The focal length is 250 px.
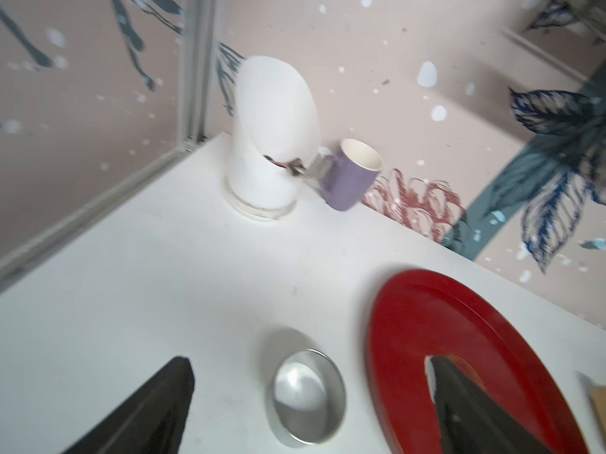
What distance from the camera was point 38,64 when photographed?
244mm

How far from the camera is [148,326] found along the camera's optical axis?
0.252m

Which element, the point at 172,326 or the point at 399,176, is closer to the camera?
the point at 172,326

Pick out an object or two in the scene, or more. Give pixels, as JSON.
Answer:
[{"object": "ring", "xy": [308, 396]}]

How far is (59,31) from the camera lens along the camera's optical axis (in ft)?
0.810

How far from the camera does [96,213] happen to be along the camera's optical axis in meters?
0.361

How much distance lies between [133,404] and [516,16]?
1.701 ft

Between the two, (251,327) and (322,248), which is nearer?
(251,327)

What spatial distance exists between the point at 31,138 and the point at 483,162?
620 mm

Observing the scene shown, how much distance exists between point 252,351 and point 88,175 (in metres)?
0.306

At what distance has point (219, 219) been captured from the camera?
0.366 m

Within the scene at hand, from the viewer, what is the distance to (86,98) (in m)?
0.300

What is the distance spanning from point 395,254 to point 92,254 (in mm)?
427

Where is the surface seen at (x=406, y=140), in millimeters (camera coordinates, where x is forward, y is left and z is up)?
(448, -186, 145)

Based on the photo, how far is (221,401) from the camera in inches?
9.13

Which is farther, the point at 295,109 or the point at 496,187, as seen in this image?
the point at 496,187

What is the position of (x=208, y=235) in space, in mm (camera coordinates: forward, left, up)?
(343, 125, -10)

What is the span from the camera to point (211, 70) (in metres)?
0.452
